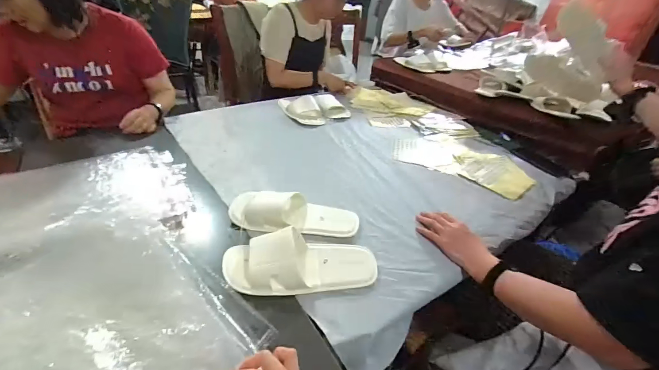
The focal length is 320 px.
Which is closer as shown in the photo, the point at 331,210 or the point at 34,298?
the point at 34,298

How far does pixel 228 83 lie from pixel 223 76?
0.125 feet

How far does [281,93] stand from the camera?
1248 millimetres

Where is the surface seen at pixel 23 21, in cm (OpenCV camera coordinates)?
(-77.5, -41.4, 79.9)

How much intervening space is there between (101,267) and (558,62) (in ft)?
4.258

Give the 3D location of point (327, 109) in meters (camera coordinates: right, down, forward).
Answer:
(-0.005, -0.262, 1.094)

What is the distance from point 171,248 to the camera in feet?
1.783

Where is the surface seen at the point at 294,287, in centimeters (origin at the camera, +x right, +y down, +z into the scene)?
(-5.8, 17.2, 52.6)

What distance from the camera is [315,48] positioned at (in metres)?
1.280

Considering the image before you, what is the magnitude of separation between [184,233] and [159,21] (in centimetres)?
165.5

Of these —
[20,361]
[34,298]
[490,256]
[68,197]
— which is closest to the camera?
[20,361]

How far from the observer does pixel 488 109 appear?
112.1 centimetres

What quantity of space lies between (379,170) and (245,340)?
0.545 meters

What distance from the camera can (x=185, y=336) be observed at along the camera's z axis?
1.444ft

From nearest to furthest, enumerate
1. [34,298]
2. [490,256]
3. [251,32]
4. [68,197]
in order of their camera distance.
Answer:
1. [34,298]
2. [490,256]
3. [68,197]
4. [251,32]

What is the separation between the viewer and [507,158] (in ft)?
2.925

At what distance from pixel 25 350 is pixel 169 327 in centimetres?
16.4

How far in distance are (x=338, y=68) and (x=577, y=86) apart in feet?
3.570

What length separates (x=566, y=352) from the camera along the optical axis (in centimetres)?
53.3

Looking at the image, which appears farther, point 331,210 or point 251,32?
point 251,32

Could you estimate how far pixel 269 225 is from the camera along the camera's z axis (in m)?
0.657

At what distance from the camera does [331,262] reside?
0.577m

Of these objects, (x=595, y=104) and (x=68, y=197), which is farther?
(x=595, y=104)
